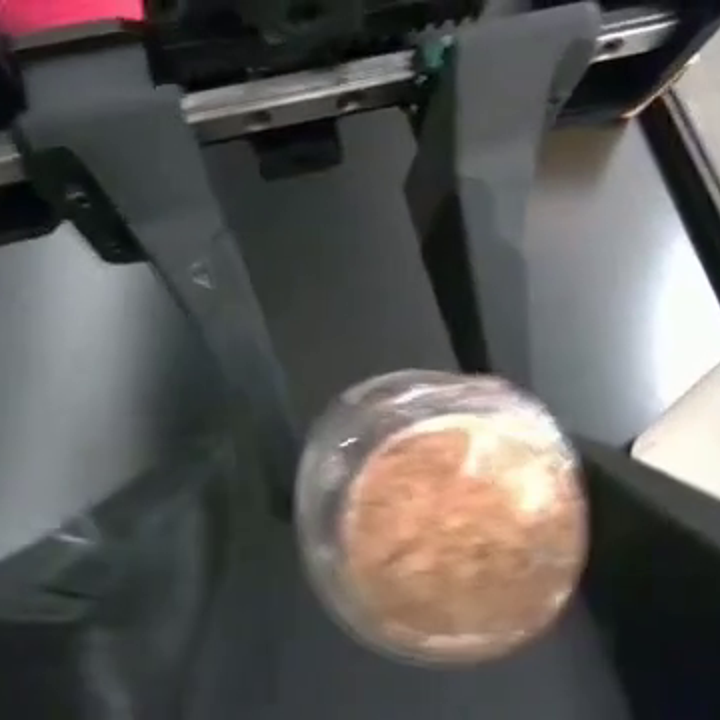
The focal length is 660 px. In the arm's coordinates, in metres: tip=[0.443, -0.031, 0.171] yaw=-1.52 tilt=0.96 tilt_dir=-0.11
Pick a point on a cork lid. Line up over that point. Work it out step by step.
Cork lid: pixel (447, 509)
Spot straight below the gripper: (407, 466)
Offset right in the image: about -0.003 m
Offset up in the image: about -0.015 m
Image right, in the arm's axes = (cos(yaw), sin(yaw)) = (cos(-1.52), sin(-1.52)) = (0.051, -0.999)
Image up, in the arm's axes = (-sin(yaw), cos(yaw)) = (0.999, 0.051)
Move = offset right * image right + offset up * image up = -0.003 * (0.051, -0.999) + (-0.015) * (0.999, 0.051) = (-0.015, 0.002) m
Target = tip + move = (0.443, -0.031) + (-0.015, 0.002) = (0.428, -0.029) m
Distance to move = sqrt((-0.015)^2 + 0.002^2) = 0.015 m
Lined up before moving (within 0.02 m)? 0.015 < 0.02, so yes
